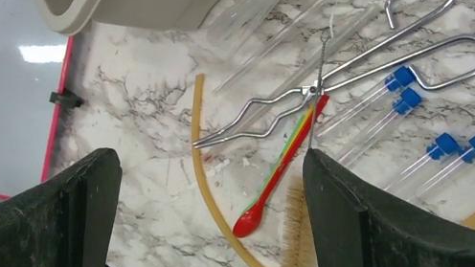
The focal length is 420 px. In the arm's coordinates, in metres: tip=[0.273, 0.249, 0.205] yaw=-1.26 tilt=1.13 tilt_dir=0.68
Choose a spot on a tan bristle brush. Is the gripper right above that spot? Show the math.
Tan bristle brush: at (299, 261)
Spot straight below the gripper: (379, 156)
Offset right in the picture ≈ -0.069 m
Offset up in the picture ≈ -0.083 m
Picture right, in the arm's axes = (cos(yaw), sin(yaw)) = (cos(-1.26), sin(-1.26)) = (0.306, -0.952)
Picture up, in the arm's axes = (-sin(yaw), cos(yaw)) = (0.952, 0.306)
Move = offset right × picture right + offset up × picture up = -0.069 × (0.306, -0.952) + (-0.083) × (0.952, 0.306) = (-0.100, 0.040) m
Target = tip + move = (0.273, 0.249) + (-0.100, 0.040) = (0.173, 0.289) m
Length of the move = √((-0.100)² + 0.040²) = 0.108 m
Lined up (within 0.02 m)? 0.108 ≥ 0.02, so no
